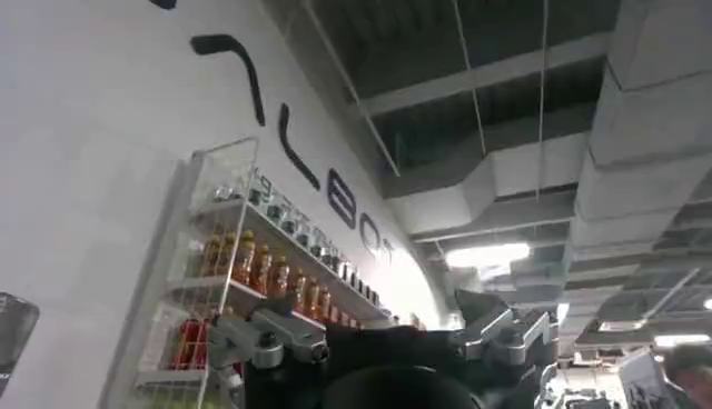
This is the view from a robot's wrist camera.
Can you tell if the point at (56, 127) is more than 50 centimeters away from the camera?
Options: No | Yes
Yes
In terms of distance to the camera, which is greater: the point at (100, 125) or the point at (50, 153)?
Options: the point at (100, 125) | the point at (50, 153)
the point at (100, 125)
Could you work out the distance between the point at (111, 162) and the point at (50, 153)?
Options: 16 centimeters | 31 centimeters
16 centimeters
